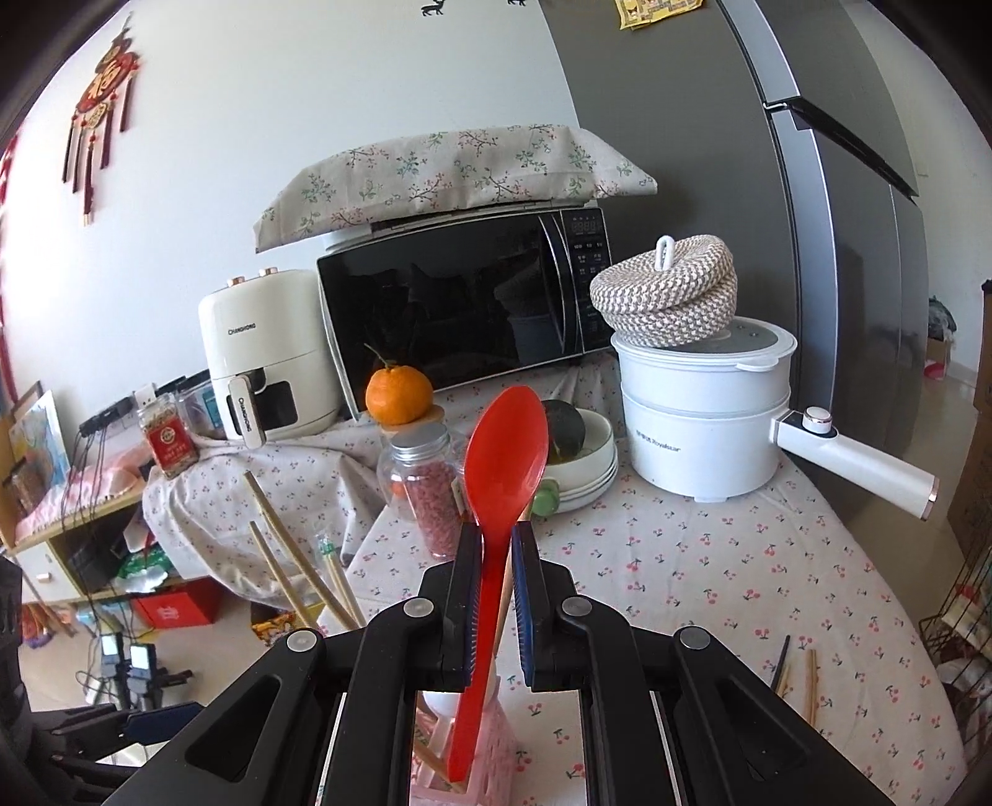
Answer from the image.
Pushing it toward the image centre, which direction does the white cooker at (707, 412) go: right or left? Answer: Left.
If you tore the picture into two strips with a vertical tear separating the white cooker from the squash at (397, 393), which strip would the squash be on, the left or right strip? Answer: Left.
